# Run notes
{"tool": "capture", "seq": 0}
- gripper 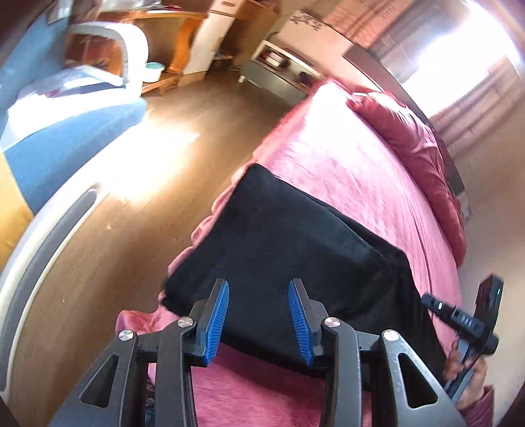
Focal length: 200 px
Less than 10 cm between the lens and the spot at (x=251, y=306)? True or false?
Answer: false
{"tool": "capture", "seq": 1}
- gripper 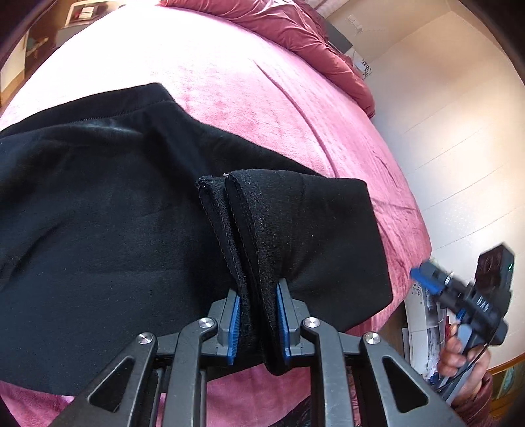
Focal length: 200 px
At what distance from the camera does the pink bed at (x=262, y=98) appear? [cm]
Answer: 29.9
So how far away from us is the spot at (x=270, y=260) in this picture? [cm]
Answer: 12.3
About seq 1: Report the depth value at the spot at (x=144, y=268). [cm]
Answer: 12.0
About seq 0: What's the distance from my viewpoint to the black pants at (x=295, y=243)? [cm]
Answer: 21.9
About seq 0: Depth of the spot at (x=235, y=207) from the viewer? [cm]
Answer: 20.9
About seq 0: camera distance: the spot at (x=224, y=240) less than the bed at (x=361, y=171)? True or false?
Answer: true
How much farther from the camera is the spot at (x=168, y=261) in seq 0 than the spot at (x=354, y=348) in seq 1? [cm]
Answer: 52.0
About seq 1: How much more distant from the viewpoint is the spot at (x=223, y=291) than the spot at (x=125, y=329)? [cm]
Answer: 4.9
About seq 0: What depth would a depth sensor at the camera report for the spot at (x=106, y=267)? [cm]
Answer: 48.0
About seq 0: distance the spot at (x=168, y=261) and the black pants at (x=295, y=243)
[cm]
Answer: 49.5
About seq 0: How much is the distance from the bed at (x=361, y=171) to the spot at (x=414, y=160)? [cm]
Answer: 80.6
